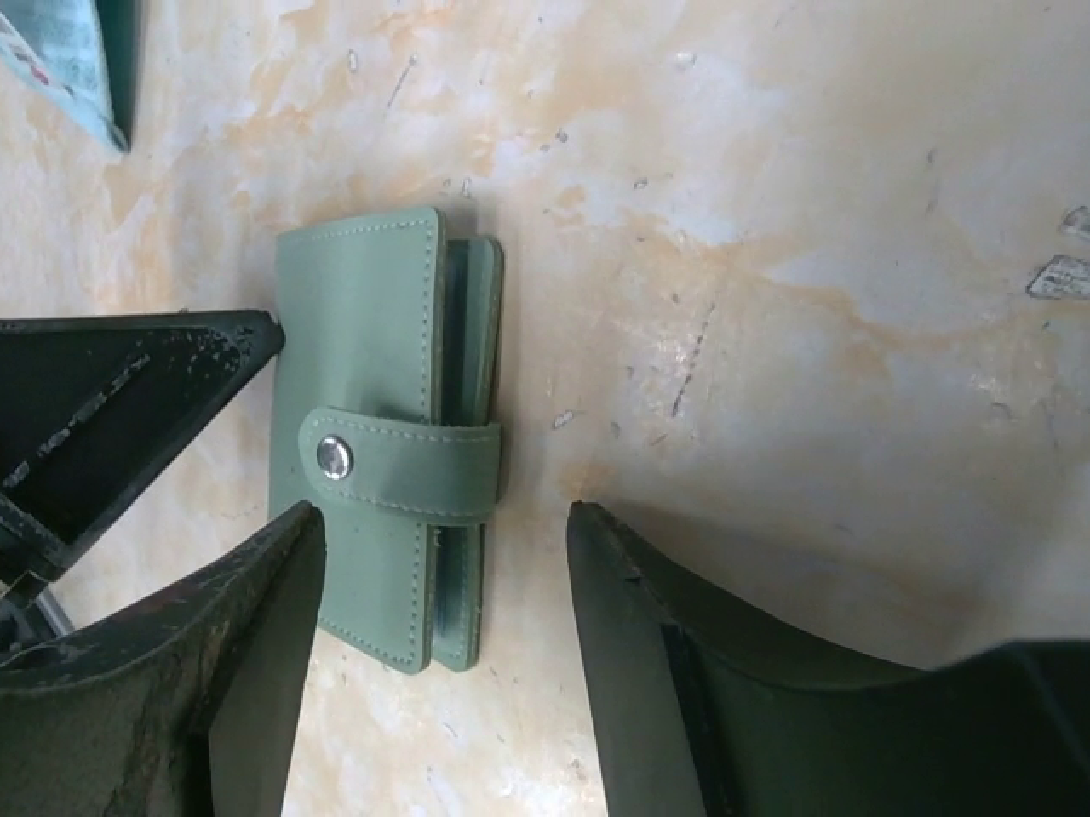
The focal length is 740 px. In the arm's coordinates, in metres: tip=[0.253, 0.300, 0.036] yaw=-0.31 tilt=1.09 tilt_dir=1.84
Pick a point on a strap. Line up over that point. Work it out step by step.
Strap: pixel (421, 467)
Spot straight below the gripper: (496, 507)
Error right in the picture ≈ -0.011 m
Error up in the picture ≈ 0.008 m
Picture right, in the arm's axes = (cos(yaw), sin(yaw)) = (cos(-0.31), sin(-0.31)) = (0.952, -0.305)
Picture up, in the arm's axes = (-sin(yaw), cos(yaw)) = (0.305, 0.952)
Move = error right * picture right + error up * picture up = -0.011 * (0.952, -0.305) + 0.008 * (0.305, 0.952) = (-0.008, 0.011) m
Goal = tip + move = (0.253, 0.300) + (-0.008, 0.011) = (0.245, 0.311) m
Distance to move = sqrt((-0.008)^2 + 0.011^2) = 0.014 m
Already lined up (within 0.02 m)? 0.014 < 0.02, so yes
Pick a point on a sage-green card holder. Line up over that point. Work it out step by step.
Sage-green card holder: pixel (390, 290)
Spot straight below the gripper: (496, 507)
Error right in the picture ≈ -0.026 m
Error up in the picture ≈ 0.047 m
Picture right, in the arm's axes = (cos(yaw), sin(yaw)) = (cos(-0.31), sin(-0.31)) = (0.952, -0.305)
Picture up, in the arm's axes = (-sin(yaw), cos(yaw)) = (0.305, 0.952)
Move = error right * picture right + error up * picture up = -0.026 * (0.952, -0.305) + 0.047 * (0.305, 0.952) = (-0.010, 0.053) m
Goal = tip + move = (0.253, 0.300) + (-0.010, 0.053) = (0.243, 0.353) m
Distance to move = sqrt((-0.010)^2 + 0.053^2) = 0.054 m
Already lined up (within 0.02 m)? 0.054 >= 0.02, so no
